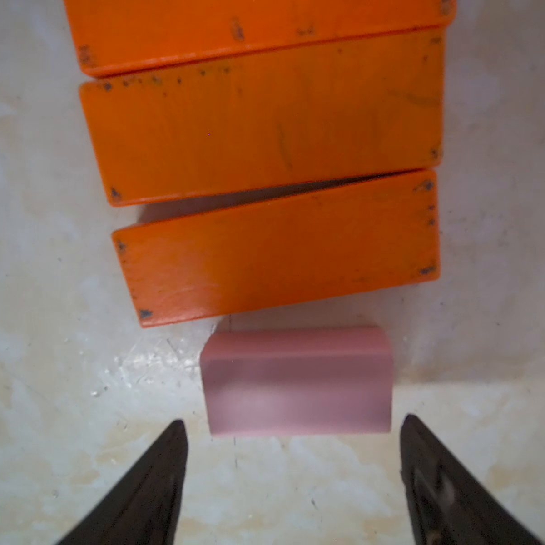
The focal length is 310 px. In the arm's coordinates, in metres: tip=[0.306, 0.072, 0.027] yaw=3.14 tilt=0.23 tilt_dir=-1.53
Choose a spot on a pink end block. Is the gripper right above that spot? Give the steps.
Pink end block: at (295, 380)
Going straight down, the gripper lands at: (287, 439)
Offset right in the image ≈ 0.003 m
Offset up in the image ≈ 0.019 m
Image right, in the arm's axes = (cos(yaw), sin(yaw)) = (cos(3.14), sin(3.14)) = (-1.000, 0.002)
Image up, in the arm's axes = (-sin(yaw), cos(yaw)) = (-0.002, -1.000)
Move = offset right · image right + offset up · image up = 0.003 · (-1.000, 0.002) + 0.019 · (-0.002, -1.000) = (-0.003, -0.019) m
Goal = tip + move = (0.306, 0.072) + (-0.003, -0.019) = (0.303, 0.053) m
Length of the move = √((-0.003)² + (-0.019)²) = 0.019 m
Lined up (within 0.02 m)? 0.019 < 0.02, so yes
